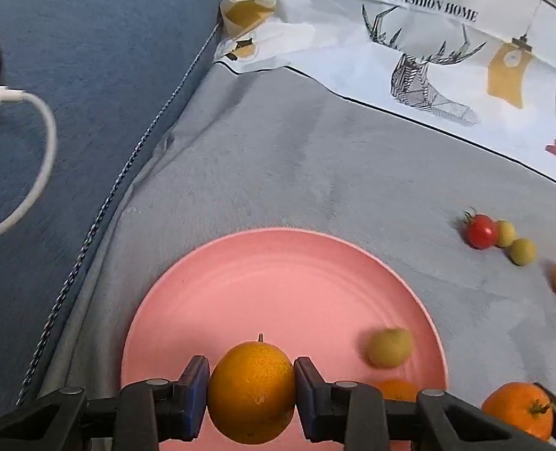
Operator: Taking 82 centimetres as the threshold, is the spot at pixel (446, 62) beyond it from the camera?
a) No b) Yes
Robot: a
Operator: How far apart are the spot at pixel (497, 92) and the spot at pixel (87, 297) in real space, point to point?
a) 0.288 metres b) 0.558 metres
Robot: b
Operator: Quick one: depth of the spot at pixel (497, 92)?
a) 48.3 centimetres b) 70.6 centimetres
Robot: a
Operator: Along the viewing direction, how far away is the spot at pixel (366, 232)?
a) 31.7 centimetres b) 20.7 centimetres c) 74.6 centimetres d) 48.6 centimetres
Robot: a
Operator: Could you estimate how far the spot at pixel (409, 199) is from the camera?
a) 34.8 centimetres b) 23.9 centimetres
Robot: a
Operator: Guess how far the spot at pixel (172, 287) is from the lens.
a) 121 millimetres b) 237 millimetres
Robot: b
